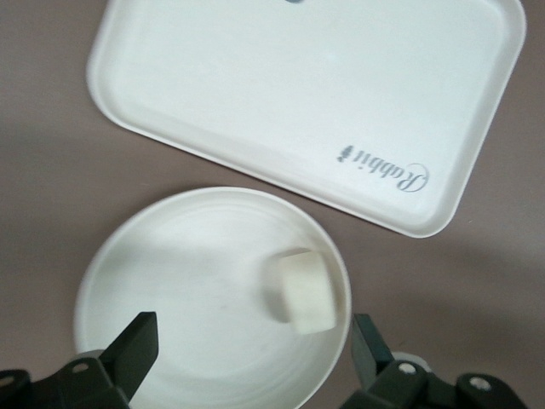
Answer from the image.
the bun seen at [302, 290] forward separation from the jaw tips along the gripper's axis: 91 mm.
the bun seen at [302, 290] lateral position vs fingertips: Right by 31 mm.
